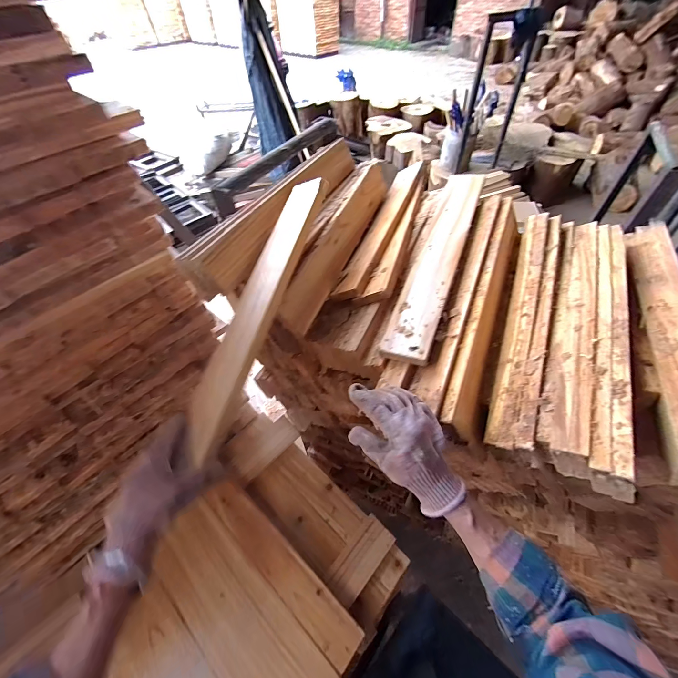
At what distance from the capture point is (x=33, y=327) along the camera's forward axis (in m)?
0.45

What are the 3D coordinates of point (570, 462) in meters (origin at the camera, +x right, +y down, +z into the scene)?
(0.295, 0.158, 0.408)

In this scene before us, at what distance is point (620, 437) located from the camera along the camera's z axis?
1.235 ft

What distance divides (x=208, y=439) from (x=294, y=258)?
29.3 centimetres

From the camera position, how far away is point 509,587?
336 millimetres

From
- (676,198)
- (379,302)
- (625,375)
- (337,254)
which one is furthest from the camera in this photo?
(676,198)

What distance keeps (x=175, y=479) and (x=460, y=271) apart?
1.760ft

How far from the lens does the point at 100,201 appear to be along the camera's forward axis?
0.45 m

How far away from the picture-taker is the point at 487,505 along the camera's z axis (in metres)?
0.73

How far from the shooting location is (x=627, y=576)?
0.68 meters

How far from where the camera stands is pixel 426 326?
1.628ft

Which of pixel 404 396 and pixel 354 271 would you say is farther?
pixel 354 271

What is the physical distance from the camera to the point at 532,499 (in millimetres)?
689

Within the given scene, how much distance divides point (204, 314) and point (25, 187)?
13.40 inches

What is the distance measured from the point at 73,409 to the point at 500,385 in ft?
2.31

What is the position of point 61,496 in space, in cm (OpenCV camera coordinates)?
(-51.1, 28.9, 59.0)

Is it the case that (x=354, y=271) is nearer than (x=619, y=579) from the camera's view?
Yes

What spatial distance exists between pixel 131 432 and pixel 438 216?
76.3 cm

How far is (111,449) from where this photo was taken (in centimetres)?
62.4

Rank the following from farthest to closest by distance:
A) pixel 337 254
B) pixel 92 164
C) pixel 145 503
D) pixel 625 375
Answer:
1. pixel 337 254
2. pixel 625 375
3. pixel 92 164
4. pixel 145 503

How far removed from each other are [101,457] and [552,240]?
38.19 inches

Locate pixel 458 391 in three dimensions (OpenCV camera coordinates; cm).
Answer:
(16.7, 7.3, 44.6)
